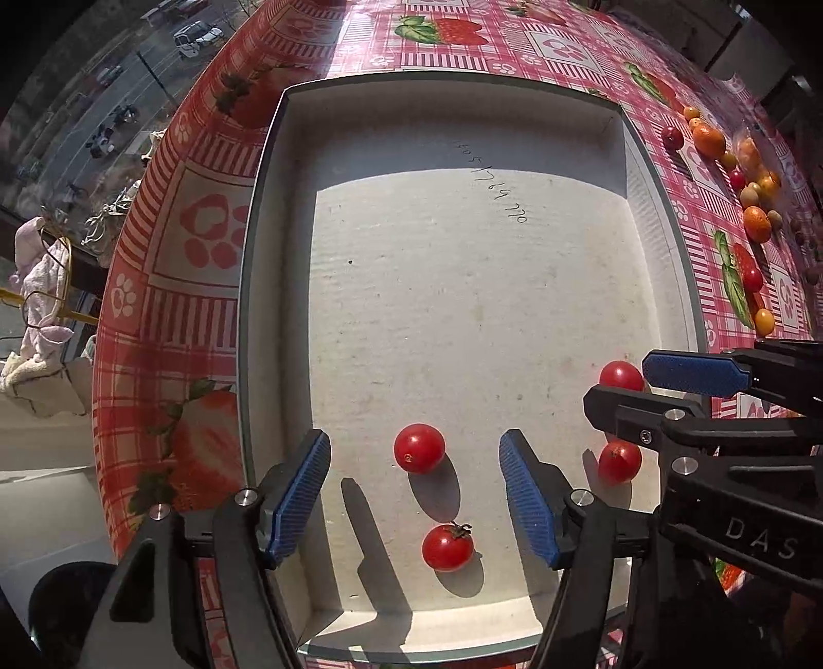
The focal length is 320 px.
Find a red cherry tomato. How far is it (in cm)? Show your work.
Position in the image: (419, 448)
Opposite edges: (393, 449), (445, 449)
Size in the image = 445 - 393 = 52 px
Real size: about 2.0 cm
Depth = focal length * real size / size in the image = 320 * 2.0 / 52 = 12.3 cm
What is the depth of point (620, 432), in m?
0.099
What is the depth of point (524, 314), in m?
0.140
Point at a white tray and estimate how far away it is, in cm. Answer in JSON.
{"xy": [247, 309], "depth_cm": 11.0}
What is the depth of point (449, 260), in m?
0.143
